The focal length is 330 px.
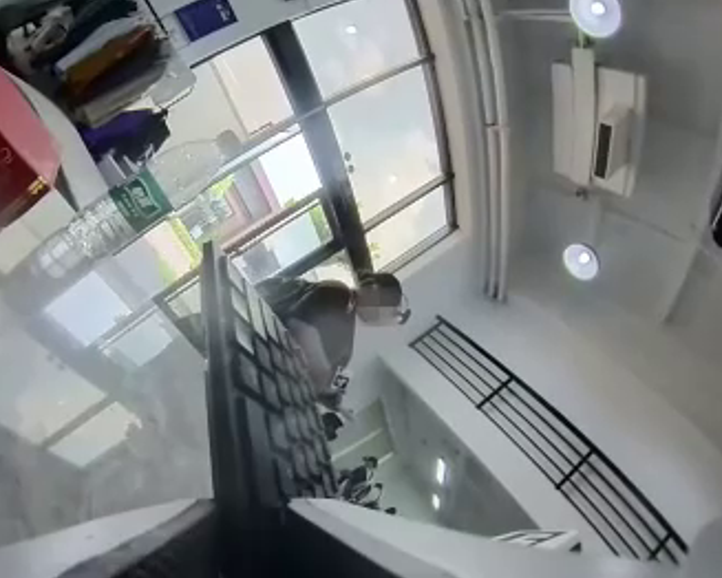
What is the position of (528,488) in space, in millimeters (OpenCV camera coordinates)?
(2262, 2362, 3852)

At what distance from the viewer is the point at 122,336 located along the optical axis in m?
0.262

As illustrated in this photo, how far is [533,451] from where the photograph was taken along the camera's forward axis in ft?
14.147

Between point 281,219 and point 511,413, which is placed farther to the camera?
point 511,413

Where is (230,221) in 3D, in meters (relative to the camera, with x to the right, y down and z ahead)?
(-1.370, -0.771, 3.459)

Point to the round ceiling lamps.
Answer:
(599,7)

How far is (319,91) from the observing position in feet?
11.291

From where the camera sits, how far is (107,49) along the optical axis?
1.542 metres

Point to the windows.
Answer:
(358, 140)

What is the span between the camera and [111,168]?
73.52 inches

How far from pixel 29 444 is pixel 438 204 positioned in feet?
18.851

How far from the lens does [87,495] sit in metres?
0.101

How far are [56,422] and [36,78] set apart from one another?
2.614 meters

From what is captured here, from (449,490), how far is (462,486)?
28.98 inches

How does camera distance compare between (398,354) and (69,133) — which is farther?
(398,354)

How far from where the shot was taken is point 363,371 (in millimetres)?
5509

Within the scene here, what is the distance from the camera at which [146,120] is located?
6.482ft

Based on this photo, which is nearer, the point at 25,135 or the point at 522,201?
the point at 25,135

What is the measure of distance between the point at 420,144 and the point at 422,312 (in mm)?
2588
